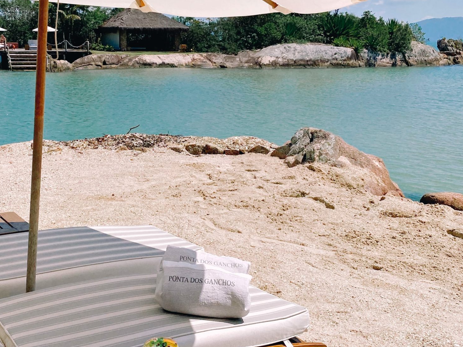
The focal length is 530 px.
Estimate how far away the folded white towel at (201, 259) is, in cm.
234.2
